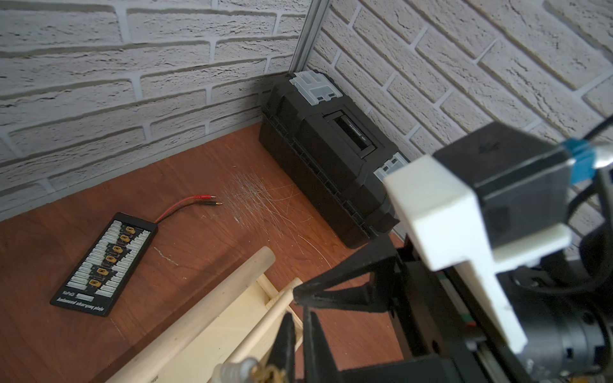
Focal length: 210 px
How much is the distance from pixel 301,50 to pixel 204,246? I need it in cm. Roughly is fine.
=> 54
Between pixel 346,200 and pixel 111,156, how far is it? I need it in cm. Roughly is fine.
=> 48
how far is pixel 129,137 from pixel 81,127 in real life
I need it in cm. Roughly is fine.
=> 7
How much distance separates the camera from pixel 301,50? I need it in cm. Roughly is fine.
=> 60
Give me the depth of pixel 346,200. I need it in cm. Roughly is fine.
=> 47
